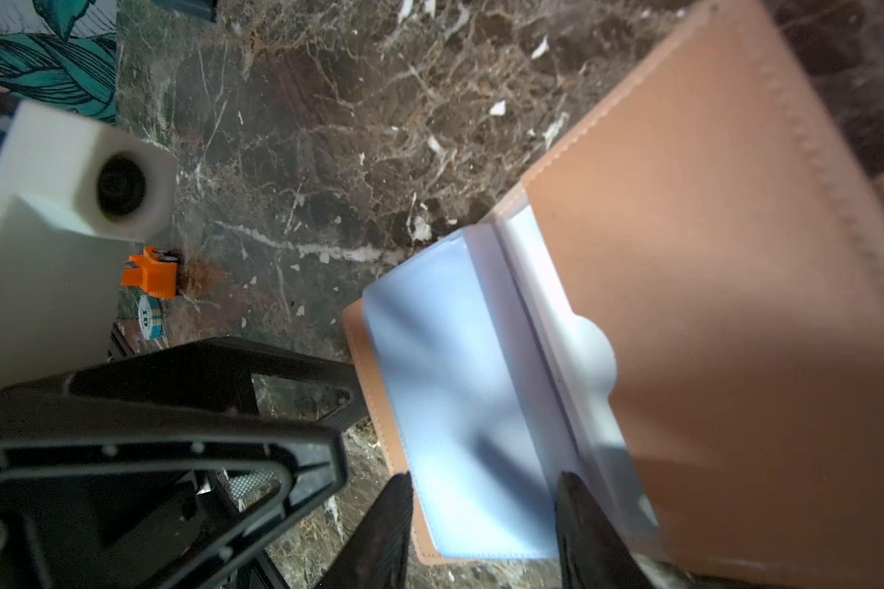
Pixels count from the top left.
1. Suppose the picture is mirrored left-to-right. Is the tan pocket near (734, 298) then to the left or right of the blue sleeves near (460, 376)?
Left
2. After mirroring the image left-to-right, would the blue sleeves near (460, 376) sit to the left or right of the tan pocket near (734, 298)?
Right
